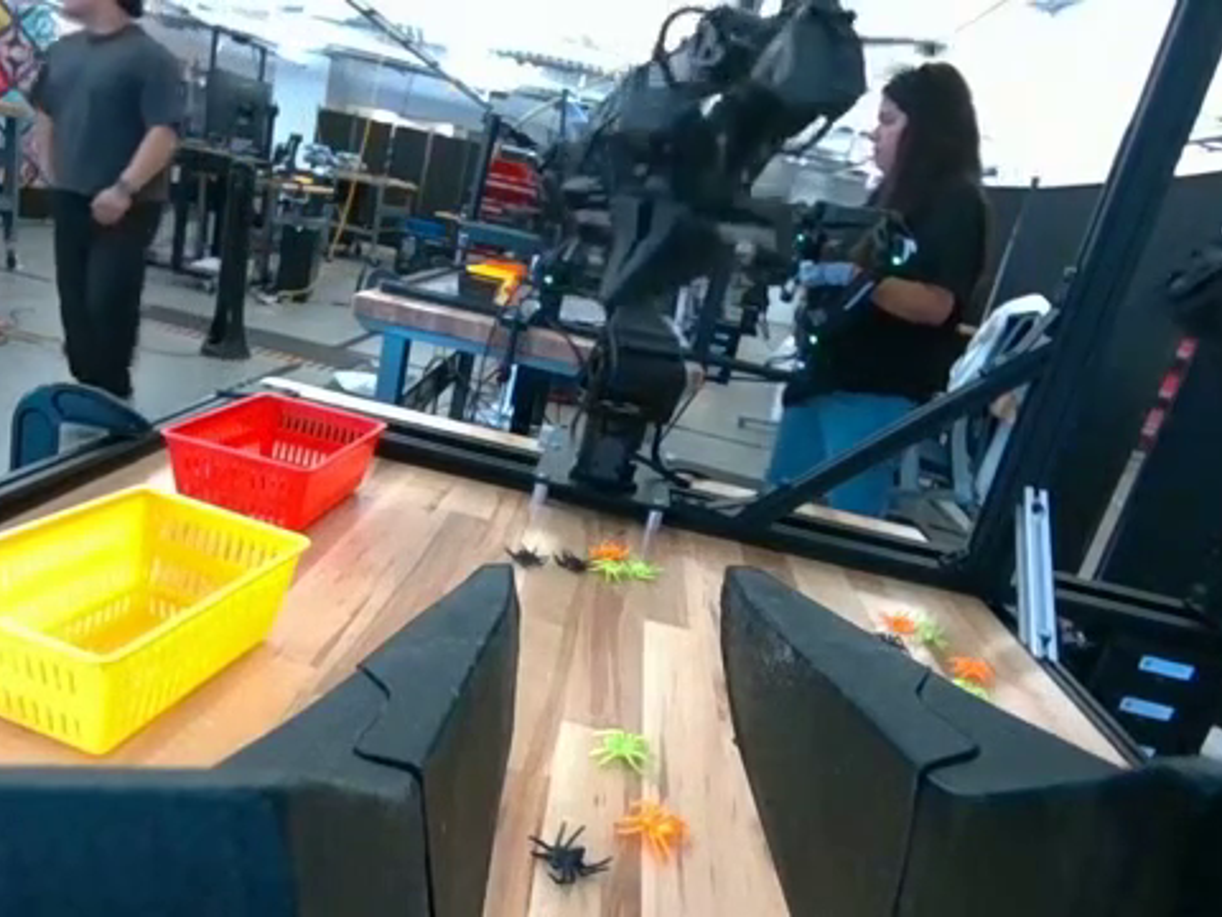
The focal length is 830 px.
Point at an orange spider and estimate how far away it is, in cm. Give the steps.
Location: (653, 824)
Endpoints: (628, 812), (681, 842)
Size in pixels = sqrt((681 - 628)**2 + (842 - 812)**2) = 61 px
True size ~ 2.7 cm
Depth = focal length * true size / size in pixels = 830 * 2.7 / 61 = 36.7 cm
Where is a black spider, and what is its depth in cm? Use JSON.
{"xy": [561, 854], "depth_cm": 34.6}
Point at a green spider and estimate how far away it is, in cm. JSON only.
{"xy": [625, 750], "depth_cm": 42.4}
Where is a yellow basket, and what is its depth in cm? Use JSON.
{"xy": [85, 612], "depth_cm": 42.8}
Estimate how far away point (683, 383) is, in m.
0.73
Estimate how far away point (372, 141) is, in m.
4.68
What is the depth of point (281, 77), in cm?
467.0
